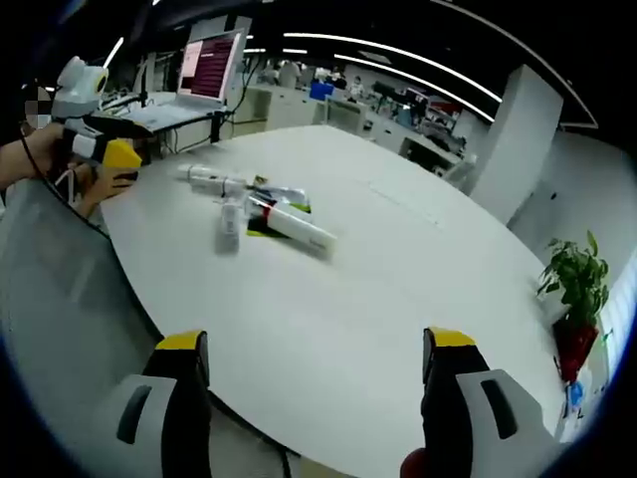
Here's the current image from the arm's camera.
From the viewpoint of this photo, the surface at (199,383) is 2.4 in away.
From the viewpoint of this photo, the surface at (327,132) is 38.4 in away.
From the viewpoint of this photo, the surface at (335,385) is 7.7 in away.
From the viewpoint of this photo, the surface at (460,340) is 3.2 in away.
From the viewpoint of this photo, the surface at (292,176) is 20.5 in away.
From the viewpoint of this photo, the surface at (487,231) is 25.6 in away.
